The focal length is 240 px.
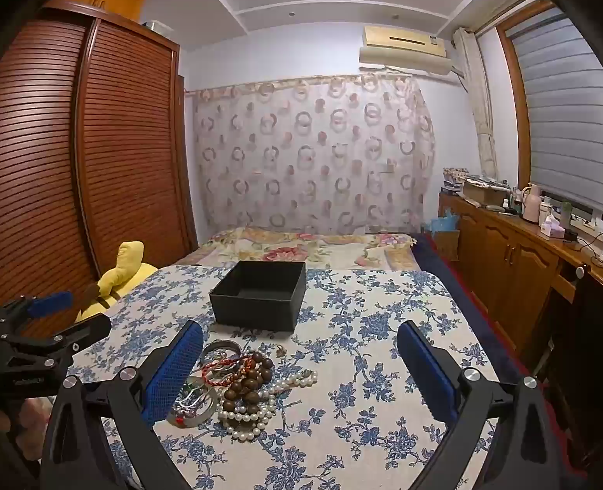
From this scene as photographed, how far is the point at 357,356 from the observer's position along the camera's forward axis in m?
0.280

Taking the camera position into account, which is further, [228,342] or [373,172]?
[373,172]

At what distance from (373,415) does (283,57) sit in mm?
2569

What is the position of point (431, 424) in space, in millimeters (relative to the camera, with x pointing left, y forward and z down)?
(-135, 167, 183)

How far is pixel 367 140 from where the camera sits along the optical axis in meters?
1.981

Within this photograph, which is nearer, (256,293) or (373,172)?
(256,293)

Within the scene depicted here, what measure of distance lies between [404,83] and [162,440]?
2585 mm

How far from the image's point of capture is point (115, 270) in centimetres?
58.8

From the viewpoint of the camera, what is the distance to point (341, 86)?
1.834 m

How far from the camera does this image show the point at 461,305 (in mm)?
747

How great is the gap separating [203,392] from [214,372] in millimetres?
31

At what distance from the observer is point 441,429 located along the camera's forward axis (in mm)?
157

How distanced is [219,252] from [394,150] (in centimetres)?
172.6

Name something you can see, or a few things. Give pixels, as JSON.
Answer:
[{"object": "wooden cabinet", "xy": [507, 259]}, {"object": "box", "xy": [260, 296]}, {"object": "slatted wardrobe", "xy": [87, 149]}]

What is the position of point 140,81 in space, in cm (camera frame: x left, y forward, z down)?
(83.4, 81.2, -87.2)

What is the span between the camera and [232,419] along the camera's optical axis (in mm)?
193

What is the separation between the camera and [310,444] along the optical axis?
6.66 inches

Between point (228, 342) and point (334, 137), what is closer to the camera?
point (228, 342)
